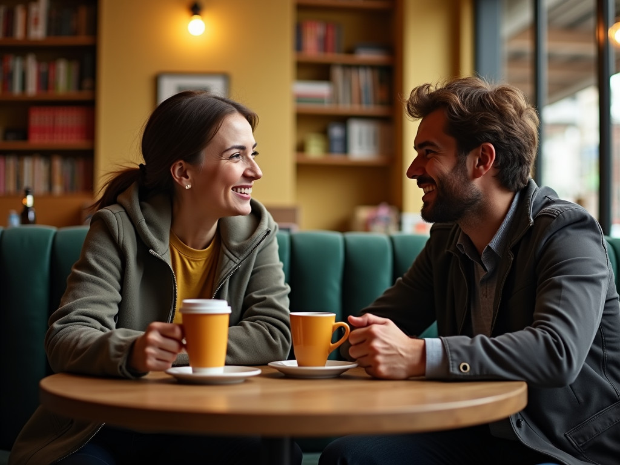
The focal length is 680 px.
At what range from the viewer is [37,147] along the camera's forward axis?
5238mm

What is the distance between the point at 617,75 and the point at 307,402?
3413mm

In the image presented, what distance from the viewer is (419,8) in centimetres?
524

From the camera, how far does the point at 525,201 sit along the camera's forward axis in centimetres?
151

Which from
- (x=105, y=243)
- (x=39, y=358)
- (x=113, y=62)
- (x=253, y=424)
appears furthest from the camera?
(x=113, y=62)

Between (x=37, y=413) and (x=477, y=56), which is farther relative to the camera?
(x=477, y=56)

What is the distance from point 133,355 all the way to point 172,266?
53cm

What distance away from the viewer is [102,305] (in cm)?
142

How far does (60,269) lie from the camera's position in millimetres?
1893

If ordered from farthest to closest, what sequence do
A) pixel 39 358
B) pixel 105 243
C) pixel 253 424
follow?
pixel 39 358 > pixel 105 243 > pixel 253 424

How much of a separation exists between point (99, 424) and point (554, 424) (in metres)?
0.90

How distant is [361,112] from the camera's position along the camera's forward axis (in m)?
5.38

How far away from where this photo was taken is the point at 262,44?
205 inches

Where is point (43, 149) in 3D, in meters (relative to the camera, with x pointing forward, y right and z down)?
(5.33, -2.08, -0.65)

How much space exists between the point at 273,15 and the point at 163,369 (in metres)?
4.50

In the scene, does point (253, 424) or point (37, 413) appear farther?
point (37, 413)

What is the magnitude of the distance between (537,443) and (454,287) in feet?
1.37

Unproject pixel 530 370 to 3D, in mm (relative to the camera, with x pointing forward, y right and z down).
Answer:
(1142, 370, 231)

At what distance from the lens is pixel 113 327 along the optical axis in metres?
1.42

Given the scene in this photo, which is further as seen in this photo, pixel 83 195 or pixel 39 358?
pixel 83 195

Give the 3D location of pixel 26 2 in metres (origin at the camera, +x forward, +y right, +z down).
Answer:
(5.38, -2.24, -1.81)

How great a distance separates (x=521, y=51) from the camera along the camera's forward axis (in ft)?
25.1

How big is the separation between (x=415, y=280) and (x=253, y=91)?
3.71 meters
